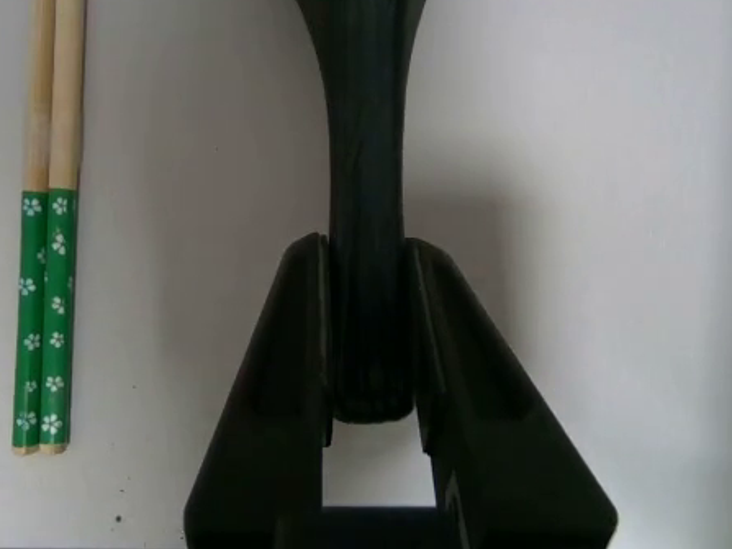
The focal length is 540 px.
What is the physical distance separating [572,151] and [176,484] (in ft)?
0.512

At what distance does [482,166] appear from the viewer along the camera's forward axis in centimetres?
16.0

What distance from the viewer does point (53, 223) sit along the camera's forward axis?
14.9 cm

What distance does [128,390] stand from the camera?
0.158 m

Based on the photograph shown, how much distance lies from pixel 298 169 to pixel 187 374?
0.233 ft

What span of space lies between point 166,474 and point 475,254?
0.380 feet

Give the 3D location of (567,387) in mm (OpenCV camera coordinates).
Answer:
(61, 34, 168)

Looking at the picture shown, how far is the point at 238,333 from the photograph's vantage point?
16.3cm

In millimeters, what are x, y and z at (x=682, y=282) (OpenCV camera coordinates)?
(93, 2, 165)

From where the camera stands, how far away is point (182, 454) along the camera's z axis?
0.162 meters

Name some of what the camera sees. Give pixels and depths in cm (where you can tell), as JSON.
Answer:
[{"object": "drawer floor", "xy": [624, 222], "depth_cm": 16.4}, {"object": "utensil", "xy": [362, 140]}]

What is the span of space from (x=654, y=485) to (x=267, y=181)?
0.496 feet

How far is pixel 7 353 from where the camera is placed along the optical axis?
0.511 feet

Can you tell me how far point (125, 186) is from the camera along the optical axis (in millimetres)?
155

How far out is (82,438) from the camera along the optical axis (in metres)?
0.157
